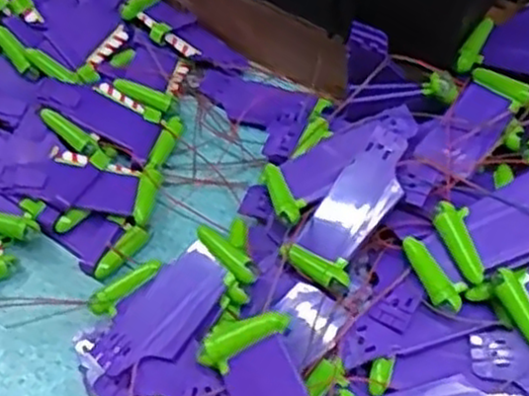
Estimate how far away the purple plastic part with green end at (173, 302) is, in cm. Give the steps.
Endpoints: (85, 352), (246, 247)
True span ≈ 9.9 cm
Span in the image = sqrt((246 - 85)^2 + (352 - 247)^2) = 192 px
Focal length ≈ 750 px
Distance = focal length * true span / span in the image = 750 * 9.9 / 192 = 38.7 cm
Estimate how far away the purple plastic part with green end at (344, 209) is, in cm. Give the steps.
Endpoints: (396, 134), (308, 278)
True span ≈ 8.9 cm
Span in the image = sqrt((396 - 308)^2 + (278 - 134)^2) = 169 px
Distance = focal length * true span / span in the image = 750 * 8.9 / 169 = 39.5 cm
